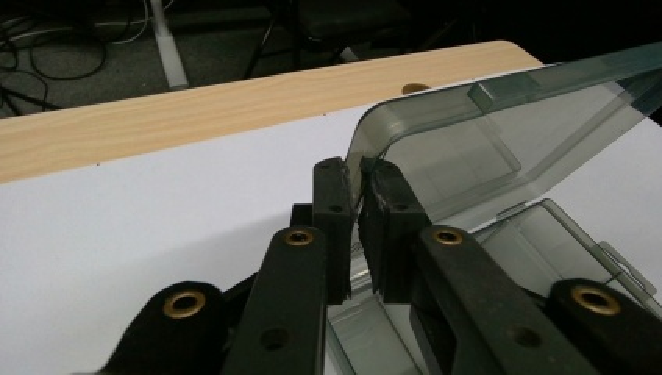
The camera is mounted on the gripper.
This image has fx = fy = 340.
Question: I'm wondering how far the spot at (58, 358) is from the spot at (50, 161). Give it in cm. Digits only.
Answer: 17.4

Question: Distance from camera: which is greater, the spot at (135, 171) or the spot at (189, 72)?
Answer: spot at (189, 72)

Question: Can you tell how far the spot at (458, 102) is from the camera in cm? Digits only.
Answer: 9.5

